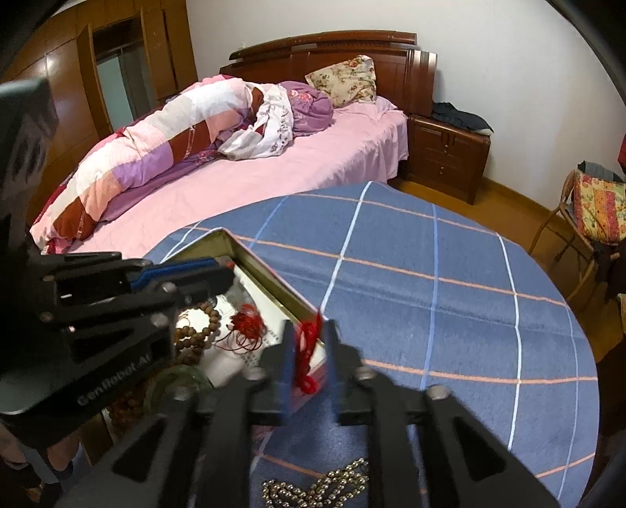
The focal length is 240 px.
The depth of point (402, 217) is 24.7 cm.
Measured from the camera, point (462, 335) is 15.7 cm away.
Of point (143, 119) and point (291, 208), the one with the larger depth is point (143, 119).
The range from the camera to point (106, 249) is 51.9 cm.
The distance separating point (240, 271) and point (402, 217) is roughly 18.1 cm.
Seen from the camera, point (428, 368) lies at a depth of 14.7 cm.
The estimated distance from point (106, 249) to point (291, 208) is 61.3 cm.
